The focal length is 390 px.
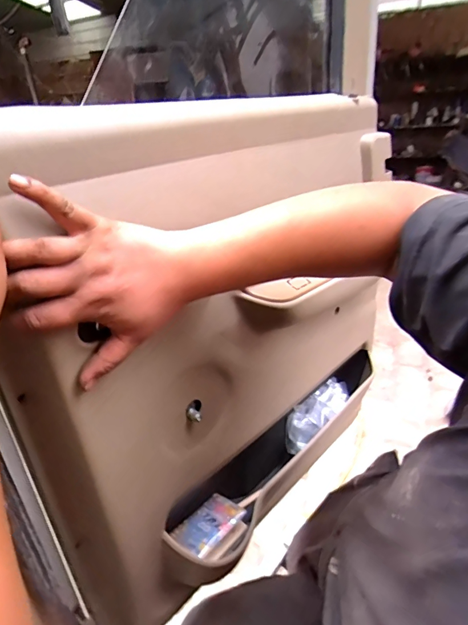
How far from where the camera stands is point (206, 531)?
574mm

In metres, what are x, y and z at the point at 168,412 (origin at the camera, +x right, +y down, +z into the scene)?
(-0.075, 0.116, 0.458)

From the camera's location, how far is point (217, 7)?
0.425 metres

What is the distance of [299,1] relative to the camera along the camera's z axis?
1.629 feet

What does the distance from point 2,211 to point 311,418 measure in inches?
22.73

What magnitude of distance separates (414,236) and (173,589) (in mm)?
544

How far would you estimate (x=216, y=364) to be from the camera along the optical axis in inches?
19.13

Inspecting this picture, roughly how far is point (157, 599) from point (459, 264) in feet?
1.819

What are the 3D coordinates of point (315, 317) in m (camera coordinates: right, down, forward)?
(0.134, 0.008, 0.640)

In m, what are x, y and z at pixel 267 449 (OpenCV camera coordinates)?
(0.057, 0.235, 0.676)

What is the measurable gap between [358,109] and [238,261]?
1.308ft

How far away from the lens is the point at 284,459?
689 mm

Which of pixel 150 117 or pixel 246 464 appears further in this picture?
pixel 246 464

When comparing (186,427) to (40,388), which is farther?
(186,427)

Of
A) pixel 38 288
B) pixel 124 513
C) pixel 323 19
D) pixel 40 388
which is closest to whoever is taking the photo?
pixel 38 288

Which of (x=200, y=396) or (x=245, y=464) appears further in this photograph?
(x=245, y=464)

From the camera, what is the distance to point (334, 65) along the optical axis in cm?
58.1

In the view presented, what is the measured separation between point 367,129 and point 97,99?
420mm

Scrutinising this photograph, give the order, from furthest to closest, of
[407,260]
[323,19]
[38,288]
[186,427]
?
[323,19] > [186,427] > [407,260] > [38,288]

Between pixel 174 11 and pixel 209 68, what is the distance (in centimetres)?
6.3

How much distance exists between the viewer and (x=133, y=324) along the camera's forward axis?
13.36 inches

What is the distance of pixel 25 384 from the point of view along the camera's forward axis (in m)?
0.374

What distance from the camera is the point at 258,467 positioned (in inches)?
26.25
